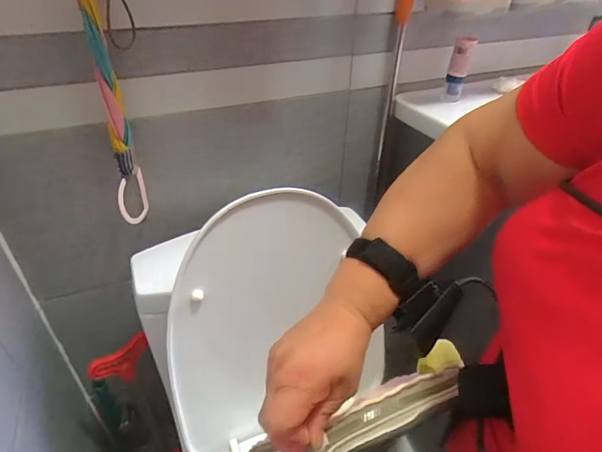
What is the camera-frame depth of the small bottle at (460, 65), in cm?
71.5
